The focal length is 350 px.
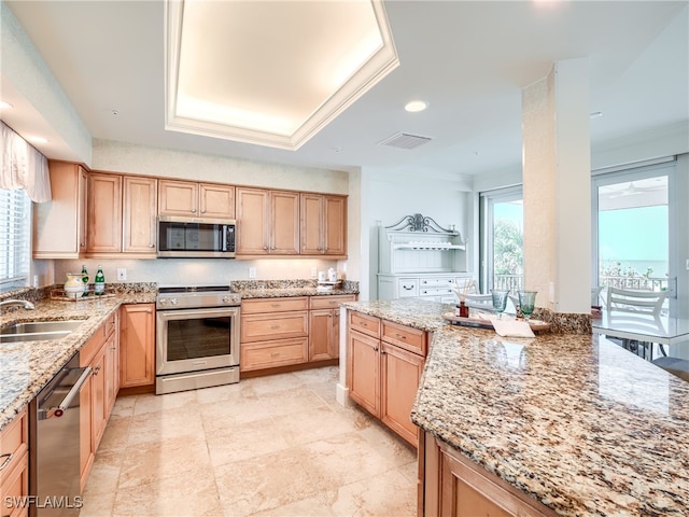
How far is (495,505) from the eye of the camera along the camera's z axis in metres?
0.81

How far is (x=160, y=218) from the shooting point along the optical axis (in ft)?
12.0

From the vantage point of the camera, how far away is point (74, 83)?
7.71ft

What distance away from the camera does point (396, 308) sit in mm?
2770

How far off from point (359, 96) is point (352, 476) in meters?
2.51

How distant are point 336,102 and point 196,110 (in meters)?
1.51

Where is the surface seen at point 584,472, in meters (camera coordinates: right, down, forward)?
(0.47, 0.42, 0.69)

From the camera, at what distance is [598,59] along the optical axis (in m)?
2.02

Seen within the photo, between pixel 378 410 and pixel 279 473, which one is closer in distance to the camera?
pixel 279 473

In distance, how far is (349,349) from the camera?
3.04m

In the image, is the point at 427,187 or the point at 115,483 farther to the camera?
the point at 427,187

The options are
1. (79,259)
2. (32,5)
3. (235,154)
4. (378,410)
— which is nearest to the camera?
(32,5)

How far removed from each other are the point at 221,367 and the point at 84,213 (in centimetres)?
199

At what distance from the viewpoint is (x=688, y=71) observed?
2723mm

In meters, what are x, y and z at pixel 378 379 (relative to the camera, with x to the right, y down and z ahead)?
(0.25, 0.90, 2.62)

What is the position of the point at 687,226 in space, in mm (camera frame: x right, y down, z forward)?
(3717, -344, 3820)

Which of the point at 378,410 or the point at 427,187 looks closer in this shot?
the point at 378,410

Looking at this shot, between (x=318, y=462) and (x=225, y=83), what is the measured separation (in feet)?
9.74

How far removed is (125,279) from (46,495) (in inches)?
112

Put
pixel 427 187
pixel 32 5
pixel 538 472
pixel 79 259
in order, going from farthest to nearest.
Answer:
pixel 427 187 → pixel 79 259 → pixel 32 5 → pixel 538 472

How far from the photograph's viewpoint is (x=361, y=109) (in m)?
2.72

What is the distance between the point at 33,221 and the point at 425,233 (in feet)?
15.8

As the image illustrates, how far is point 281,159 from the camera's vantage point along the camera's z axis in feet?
13.8
